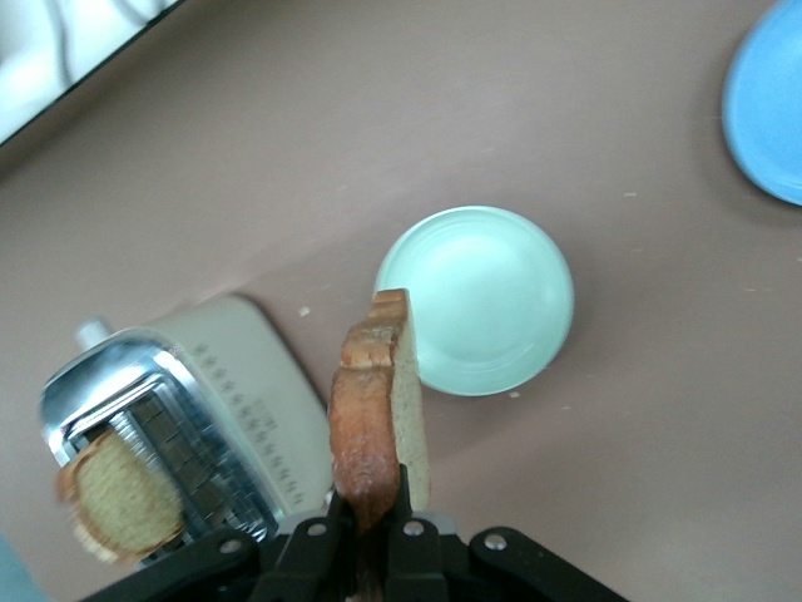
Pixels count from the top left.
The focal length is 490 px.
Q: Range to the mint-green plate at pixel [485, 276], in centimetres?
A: Roughly 51.1 cm.
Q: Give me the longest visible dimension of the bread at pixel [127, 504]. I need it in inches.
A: Roughly 3.9 in.
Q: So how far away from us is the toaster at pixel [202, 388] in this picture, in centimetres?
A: Roughly 38.5 cm.
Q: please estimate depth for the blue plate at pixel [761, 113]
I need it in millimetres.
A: Roughly 434 mm.
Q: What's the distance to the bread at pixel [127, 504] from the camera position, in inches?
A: Roughly 15.1 in.
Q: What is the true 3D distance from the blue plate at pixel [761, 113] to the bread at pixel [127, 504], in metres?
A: Roughly 0.638 m.
